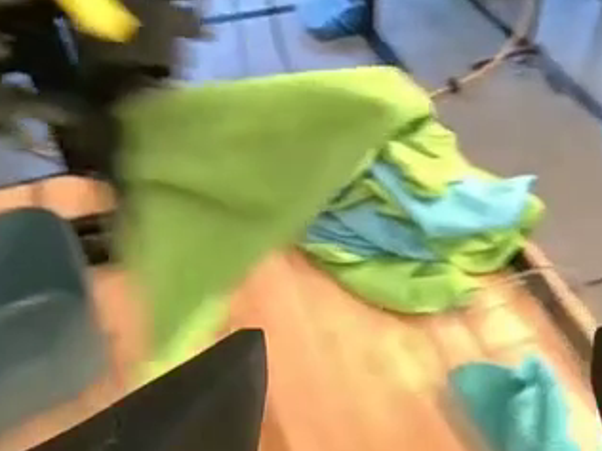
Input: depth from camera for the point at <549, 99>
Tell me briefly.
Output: I'd estimate 2.52 m.
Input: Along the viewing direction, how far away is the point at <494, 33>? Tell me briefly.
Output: 2.93 m.
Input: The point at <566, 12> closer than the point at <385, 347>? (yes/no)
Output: no
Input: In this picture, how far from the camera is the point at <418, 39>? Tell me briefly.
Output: I'd estimate 2.92 m.
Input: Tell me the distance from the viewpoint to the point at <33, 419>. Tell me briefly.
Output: Maybe 0.64 m.
